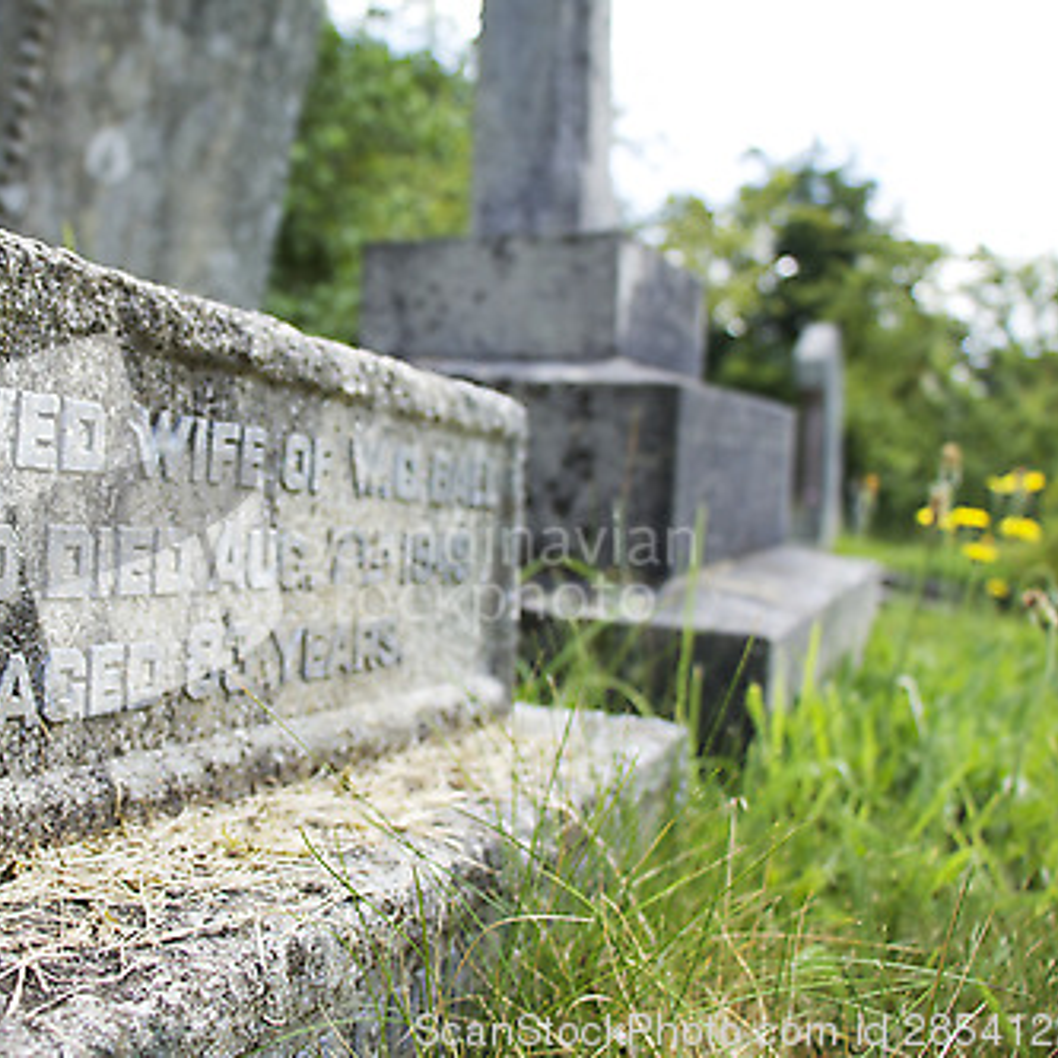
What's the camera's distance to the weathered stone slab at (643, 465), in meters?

3.173 m

